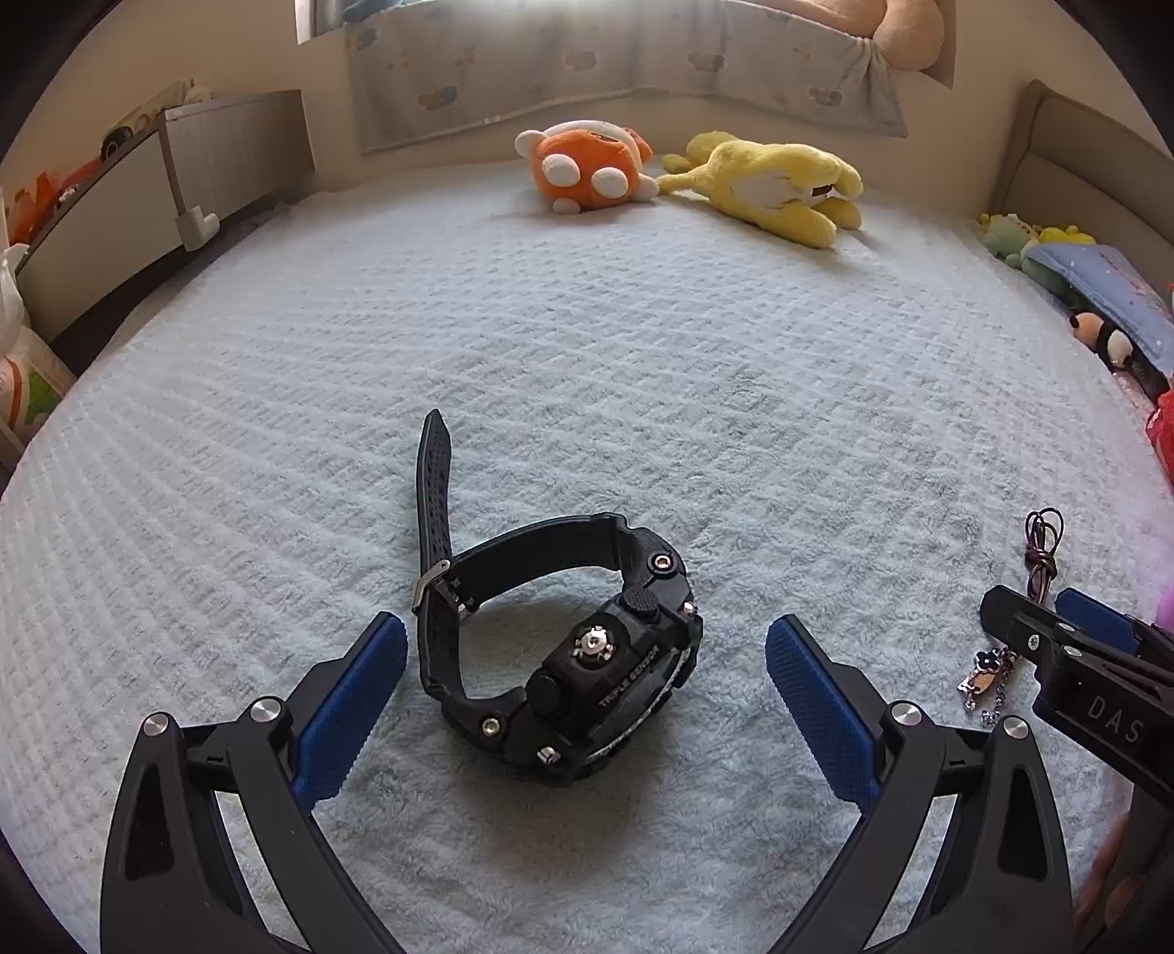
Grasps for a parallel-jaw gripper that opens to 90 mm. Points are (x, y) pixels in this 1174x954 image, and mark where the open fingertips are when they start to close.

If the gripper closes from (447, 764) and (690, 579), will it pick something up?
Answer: Yes

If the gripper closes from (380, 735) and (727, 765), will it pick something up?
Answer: No

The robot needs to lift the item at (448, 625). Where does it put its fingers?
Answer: [[390, 671], [721, 615]]

